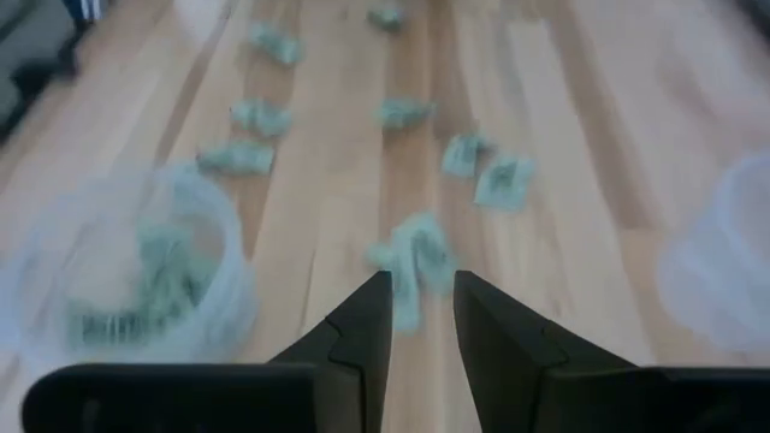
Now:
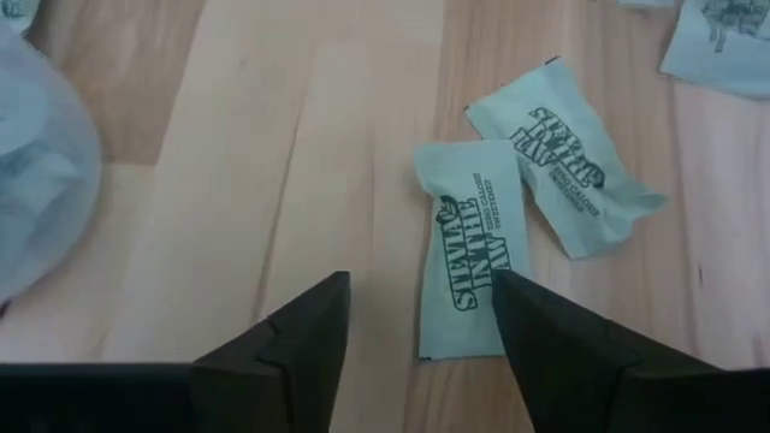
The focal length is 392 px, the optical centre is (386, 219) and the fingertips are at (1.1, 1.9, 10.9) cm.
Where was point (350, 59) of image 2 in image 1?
[336, 210]
